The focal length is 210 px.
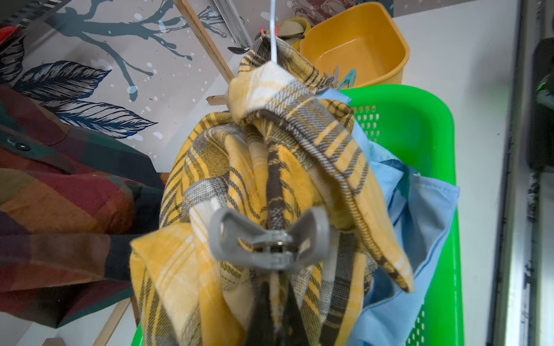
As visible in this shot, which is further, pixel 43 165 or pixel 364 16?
pixel 364 16

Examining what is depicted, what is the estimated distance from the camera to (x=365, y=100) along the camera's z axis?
261 mm

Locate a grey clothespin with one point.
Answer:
[268, 241]

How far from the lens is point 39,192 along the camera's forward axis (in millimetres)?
153

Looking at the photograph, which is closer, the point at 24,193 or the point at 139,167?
the point at 24,193

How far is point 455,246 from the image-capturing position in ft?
0.48

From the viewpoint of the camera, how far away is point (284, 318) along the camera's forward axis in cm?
6.6

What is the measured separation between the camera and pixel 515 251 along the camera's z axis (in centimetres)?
20.8

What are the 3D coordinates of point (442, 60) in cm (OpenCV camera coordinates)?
(27.6, -17.6, 35.8)

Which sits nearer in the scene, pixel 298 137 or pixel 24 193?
pixel 298 137

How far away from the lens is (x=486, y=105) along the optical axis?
290 millimetres

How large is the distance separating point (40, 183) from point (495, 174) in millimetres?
443

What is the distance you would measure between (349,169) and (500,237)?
9.39 inches

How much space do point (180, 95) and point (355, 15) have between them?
1.748ft

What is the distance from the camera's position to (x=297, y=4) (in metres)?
0.62

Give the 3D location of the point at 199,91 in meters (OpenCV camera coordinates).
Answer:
(-0.269, -0.264, 0.713)

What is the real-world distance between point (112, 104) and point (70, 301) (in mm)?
499

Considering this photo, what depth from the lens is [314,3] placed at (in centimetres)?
59.9
